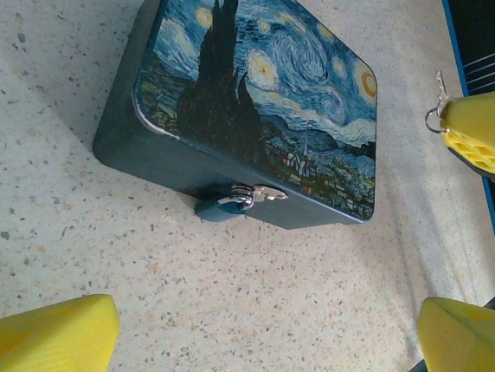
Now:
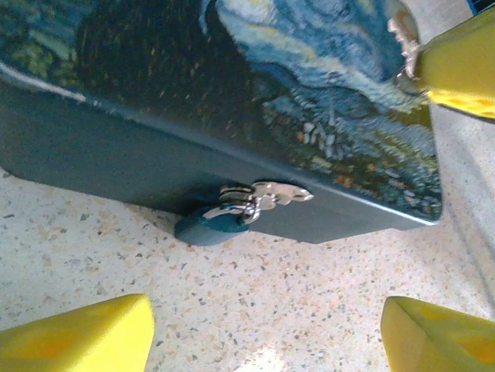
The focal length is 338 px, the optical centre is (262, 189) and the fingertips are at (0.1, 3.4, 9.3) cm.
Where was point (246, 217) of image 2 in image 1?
[245, 205]
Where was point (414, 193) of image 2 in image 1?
[353, 201]
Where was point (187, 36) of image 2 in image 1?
[228, 101]
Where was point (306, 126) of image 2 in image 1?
[289, 155]
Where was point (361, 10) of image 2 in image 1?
[335, 75]
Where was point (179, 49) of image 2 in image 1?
[223, 109]
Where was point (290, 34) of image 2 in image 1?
[286, 95]
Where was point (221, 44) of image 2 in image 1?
[246, 105]
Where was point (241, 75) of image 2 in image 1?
[255, 124]
